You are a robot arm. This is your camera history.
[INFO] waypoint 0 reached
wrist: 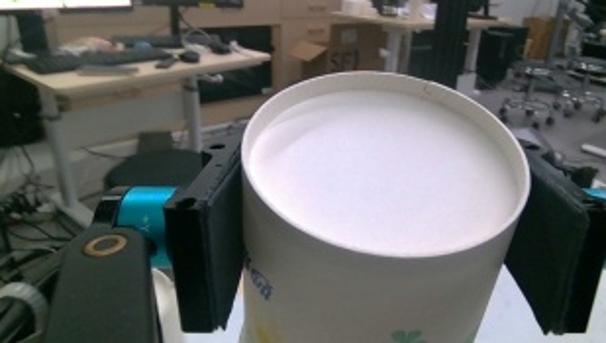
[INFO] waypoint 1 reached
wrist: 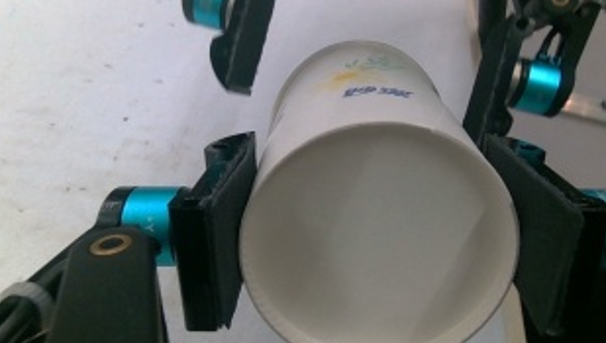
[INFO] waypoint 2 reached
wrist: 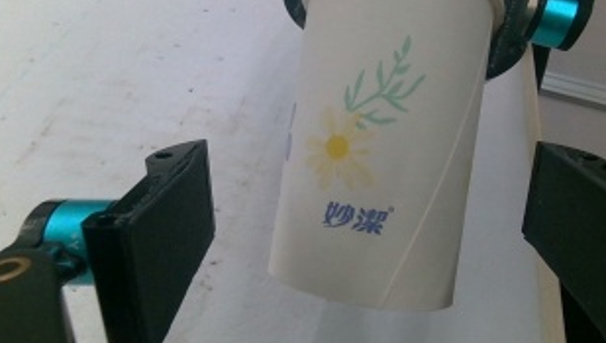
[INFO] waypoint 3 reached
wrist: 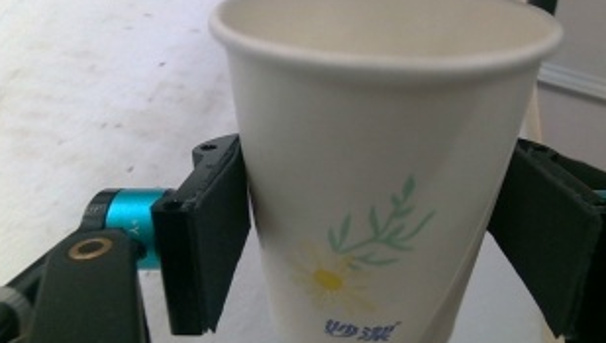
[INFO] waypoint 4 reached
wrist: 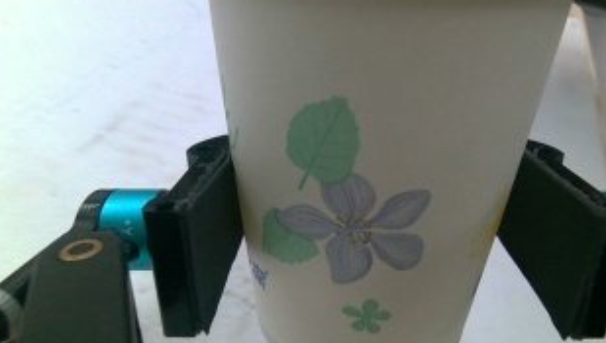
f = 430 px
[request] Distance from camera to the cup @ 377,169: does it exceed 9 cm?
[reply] No
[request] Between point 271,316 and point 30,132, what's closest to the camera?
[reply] Point 271,316
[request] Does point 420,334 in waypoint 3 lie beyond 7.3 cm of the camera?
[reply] Yes
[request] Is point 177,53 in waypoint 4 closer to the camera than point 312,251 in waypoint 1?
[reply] No
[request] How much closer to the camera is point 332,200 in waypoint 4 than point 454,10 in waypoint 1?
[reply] 25.3 cm
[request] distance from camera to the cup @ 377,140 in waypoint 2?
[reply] 9.9 cm
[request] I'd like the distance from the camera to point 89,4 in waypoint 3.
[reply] 26.1 cm
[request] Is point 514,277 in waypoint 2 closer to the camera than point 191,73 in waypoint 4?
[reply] Yes
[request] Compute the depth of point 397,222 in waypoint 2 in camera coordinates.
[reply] 9.9 cm
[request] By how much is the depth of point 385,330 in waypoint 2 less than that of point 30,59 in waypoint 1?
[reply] 7.9 cm
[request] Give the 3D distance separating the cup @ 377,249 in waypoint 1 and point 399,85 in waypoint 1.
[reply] 3.6 cm
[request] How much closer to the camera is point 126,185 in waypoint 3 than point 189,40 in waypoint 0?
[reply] 158.3 cm
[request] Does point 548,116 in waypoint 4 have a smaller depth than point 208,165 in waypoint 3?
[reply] No
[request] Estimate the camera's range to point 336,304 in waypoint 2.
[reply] 18.2 cm
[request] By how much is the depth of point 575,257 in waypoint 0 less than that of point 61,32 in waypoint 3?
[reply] 17.4 cm
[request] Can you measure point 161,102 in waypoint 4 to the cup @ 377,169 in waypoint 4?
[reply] 21.5 cm
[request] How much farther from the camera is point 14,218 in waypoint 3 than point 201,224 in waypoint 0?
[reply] 10.7 cm
